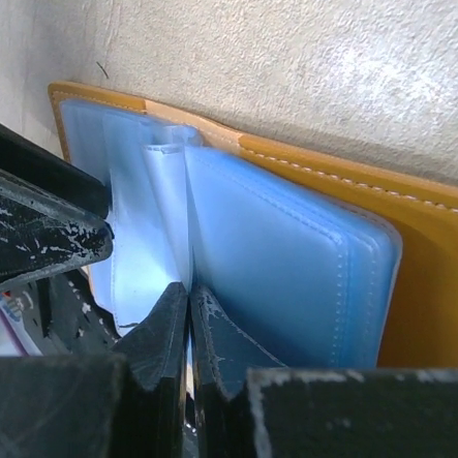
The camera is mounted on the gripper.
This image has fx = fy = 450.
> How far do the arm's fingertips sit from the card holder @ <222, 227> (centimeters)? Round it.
5 cm away.
